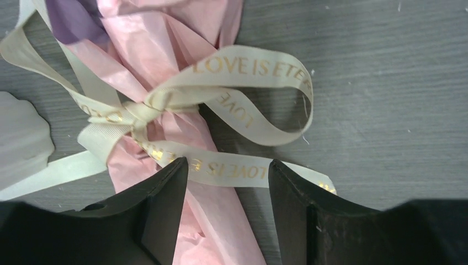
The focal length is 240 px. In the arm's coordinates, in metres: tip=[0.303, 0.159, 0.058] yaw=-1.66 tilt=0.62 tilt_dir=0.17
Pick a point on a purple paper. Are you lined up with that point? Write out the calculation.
Purple paper: at (73, 14)
Spot straight below the gripper: (230, 156)
Gap right in the image ≈ -0.080 m
Gap up in the image ≈ 0.086 m
Image right, in the arm's axes = (cos(yaw), sin(yaw)) = (cos(-1.66), sin(-1.66)) = (-0.089, -0.996)
Image up, in the arm's axes = (-sin(yaw), cos(yaw)) = (0.996, -0.089)
Move = gap right · image right + gap up · image up = -0.080 · (-0.089, -0.996) + 0.086 · (0.996, -0.089) = (0.093, 0.072) m
Target = tip + move = (0.303, 0.159) + (0.093, 0.072) = (0.396, 0.231) m
Length of the move = √(0.093² + 0.072²) = 0.118 m
Lined up (within 0.02 m)? 0.118 ≥ 0.02, so no
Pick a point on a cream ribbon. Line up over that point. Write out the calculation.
Cream ribbon: at (241, 66)
Spot straight below the gripper: (230, 156)
Gap right in the image ≈ 0.007 m
Gap up in the image ≈ 0.059 m
Image right, in the arm's axes = (cos(yaw), sin(yaw)) = (cos(-1.66), sin(-1.66)) = (-0.089, -0.996)
Image up, in the arm's axes = (-sin(yaw), cos(yaw)) = (0.996, -0.089)
Move = gap right · image right + gap up · image up = 0.007 · (-0.089, -0.996) + 0.059 · (0.996, -0.089) = (0.058, -0.012) m
Target = tip + move = (0.303, 0.159) + (0.058, -0.012) = (0.361, 0.147) m
Length of the move = √(0.058² + (-0.012)²) = 0.059 m
Lined up to begin with (within 0.02 m)? 0.059 ≥ 0.02, so no
